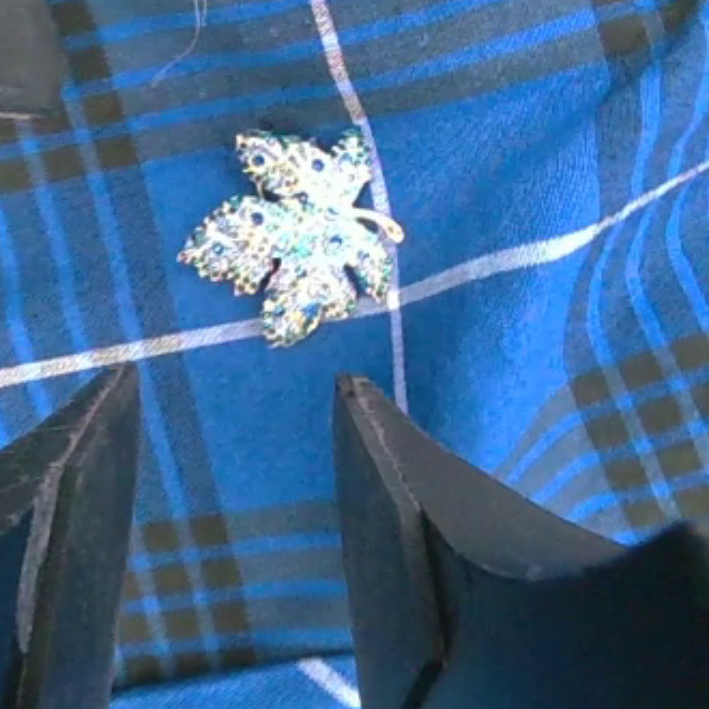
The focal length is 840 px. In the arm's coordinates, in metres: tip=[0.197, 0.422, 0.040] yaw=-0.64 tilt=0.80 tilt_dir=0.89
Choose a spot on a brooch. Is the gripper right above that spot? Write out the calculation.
Brooch: pixel (295, 235)
Where the gripper would land: (233, 383)
Gap right in the image ~ 0.011 m
Gap up in the image ~ 0.028 m
Image right, in the arm's axes = (cos(yaw), sin(yaw)) = (cos(-0.64), sin(-0.64)) = (0.802, -0.597)
Image up, in the arm's axes = (-sin(yaw), cos(yaw)) = (0.597, 0.802)
Move = gap right * image right + gap up * image up = 0.011 * (0.802, -0.597) + 0.028 * (0.597, 0.802) = (0.026, 0.016) m
New position = tip + move = (0.197, 0.422) + (0.026, 0.016) = (0.223, 0.438) m
Length of the move = sqrt(0.026**2 + 0.016**2) = 0.031 m
Lined up (within 0.02 m)? 0.031 >= 0.02, so no
